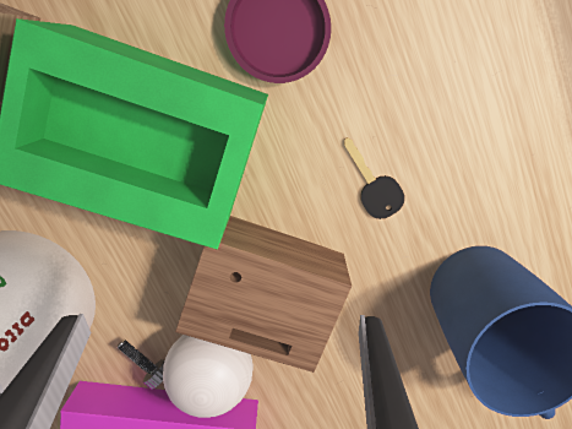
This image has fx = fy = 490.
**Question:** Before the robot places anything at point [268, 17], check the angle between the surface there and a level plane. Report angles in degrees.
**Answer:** 0°

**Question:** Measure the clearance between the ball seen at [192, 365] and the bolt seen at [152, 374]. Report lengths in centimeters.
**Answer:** 0.8 cm

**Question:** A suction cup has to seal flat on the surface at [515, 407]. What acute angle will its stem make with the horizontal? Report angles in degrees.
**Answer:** 1°

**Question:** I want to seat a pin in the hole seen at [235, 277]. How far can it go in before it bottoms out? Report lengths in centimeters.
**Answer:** 0.7 cm

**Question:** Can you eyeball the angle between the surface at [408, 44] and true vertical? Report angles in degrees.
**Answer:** 90°

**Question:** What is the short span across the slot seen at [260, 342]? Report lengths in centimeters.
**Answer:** 0.7 cm

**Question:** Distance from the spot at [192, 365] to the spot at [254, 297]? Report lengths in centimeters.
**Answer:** 5.8 cm

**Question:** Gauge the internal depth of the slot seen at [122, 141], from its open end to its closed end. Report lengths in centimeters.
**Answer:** 2.9 cm

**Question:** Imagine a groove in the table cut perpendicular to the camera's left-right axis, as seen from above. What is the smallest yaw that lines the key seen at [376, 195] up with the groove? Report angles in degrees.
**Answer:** 35°

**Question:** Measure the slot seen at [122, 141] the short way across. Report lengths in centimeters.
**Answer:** 4.0 cm

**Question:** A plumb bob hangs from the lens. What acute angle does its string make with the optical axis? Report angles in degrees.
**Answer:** 19°

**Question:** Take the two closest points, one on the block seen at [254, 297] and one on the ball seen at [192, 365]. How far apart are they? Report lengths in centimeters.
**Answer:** 0.5 cm

